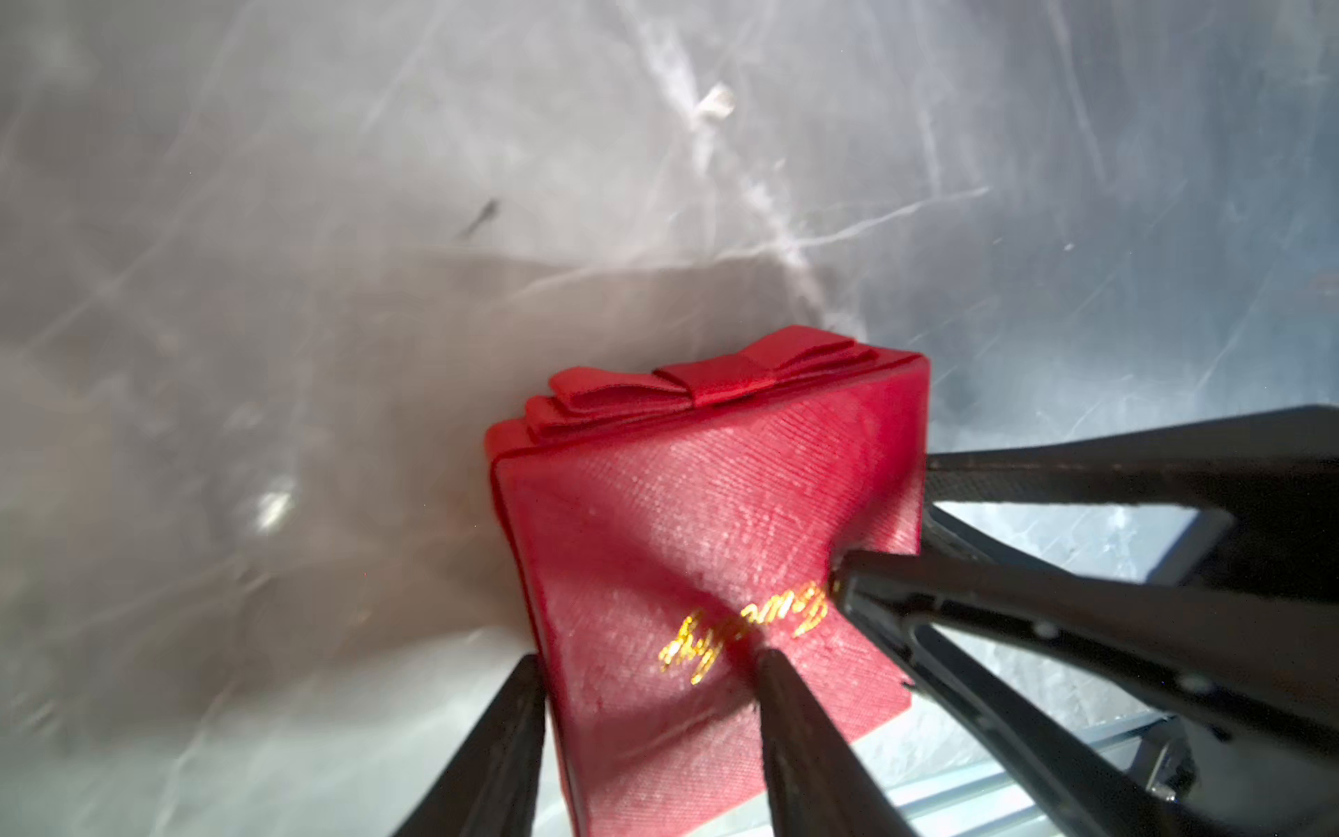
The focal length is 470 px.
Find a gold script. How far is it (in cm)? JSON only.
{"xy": [802, 602], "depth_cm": 9.5}
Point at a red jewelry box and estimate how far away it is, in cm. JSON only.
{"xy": [685, 486], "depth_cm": 7.8}
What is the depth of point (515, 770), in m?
0.072
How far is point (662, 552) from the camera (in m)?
0.079
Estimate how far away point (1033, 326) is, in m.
0.158
